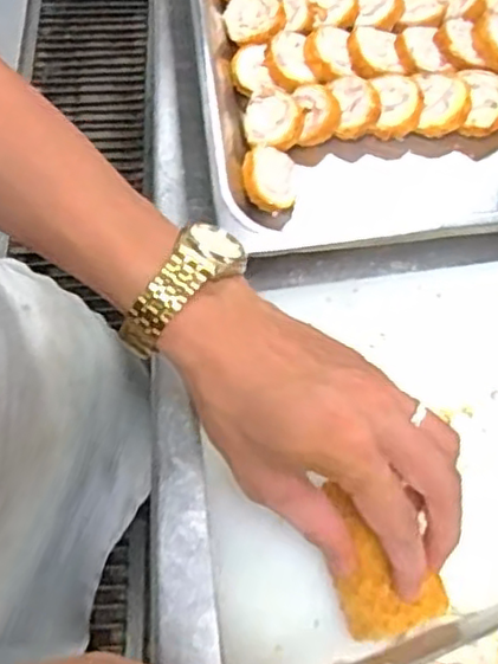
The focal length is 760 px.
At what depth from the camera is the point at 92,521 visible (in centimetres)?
68.7

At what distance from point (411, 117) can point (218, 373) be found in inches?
11.03

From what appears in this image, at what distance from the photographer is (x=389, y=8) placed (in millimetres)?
574

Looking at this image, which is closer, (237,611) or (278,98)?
(237,611)

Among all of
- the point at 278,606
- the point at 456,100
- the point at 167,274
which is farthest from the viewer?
the point at 456,100

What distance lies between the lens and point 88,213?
1.204ft

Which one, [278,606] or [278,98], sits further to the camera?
[278,98]

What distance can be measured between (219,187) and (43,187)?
14.7 cm

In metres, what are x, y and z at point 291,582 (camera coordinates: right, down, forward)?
(0.023, 0.128, 0.451)

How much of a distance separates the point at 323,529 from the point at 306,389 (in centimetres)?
7.8

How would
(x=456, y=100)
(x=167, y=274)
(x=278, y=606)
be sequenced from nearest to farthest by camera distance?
1. (x=167, y=274)
2. (x=278, y=606)
3. (x=456, y=100)

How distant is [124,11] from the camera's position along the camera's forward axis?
182.2 centimetres

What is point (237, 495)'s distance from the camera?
0.48 meters

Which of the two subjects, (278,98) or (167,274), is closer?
(167,274)

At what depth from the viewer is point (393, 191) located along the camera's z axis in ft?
1.86

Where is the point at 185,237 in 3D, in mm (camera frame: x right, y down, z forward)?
(-32, -49, 380)

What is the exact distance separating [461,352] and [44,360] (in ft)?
0.85

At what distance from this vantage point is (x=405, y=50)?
1.861 ft

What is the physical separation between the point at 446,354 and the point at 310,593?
0.16m

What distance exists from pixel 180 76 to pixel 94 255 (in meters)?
0.27

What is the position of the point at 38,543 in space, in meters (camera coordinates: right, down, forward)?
(-0.129, 0.123, 0.519)

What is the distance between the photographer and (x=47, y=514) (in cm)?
52.0

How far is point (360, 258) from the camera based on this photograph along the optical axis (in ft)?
1.74
